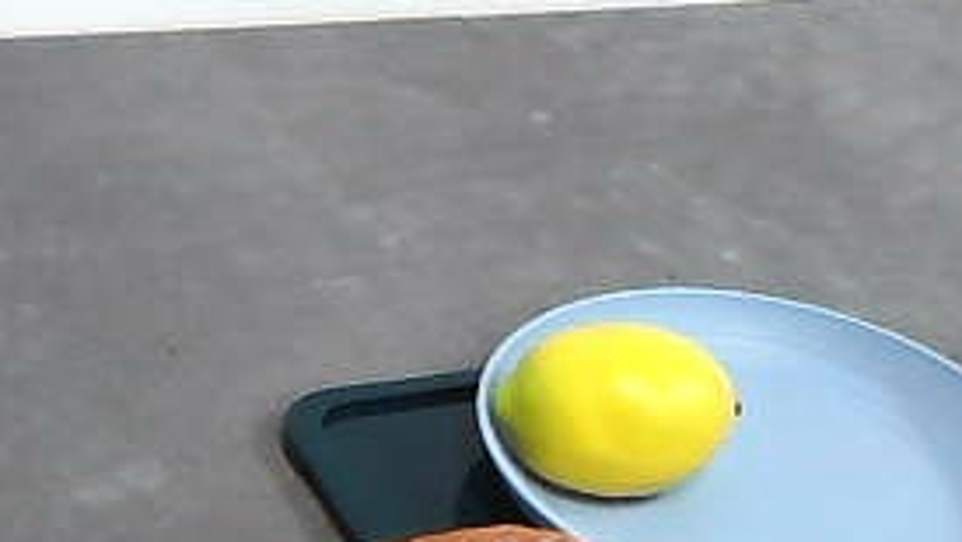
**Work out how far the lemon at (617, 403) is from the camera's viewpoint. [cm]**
50.7

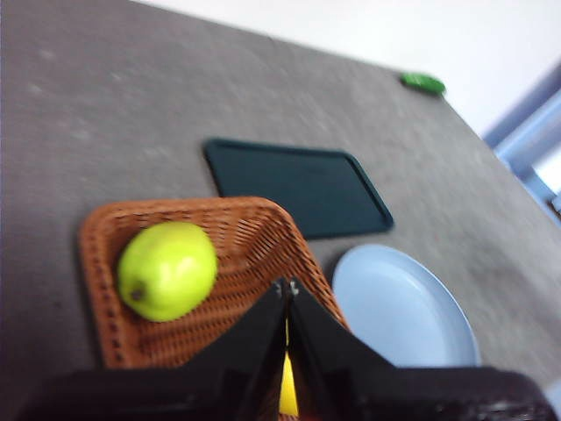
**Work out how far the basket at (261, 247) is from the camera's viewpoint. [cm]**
41.2

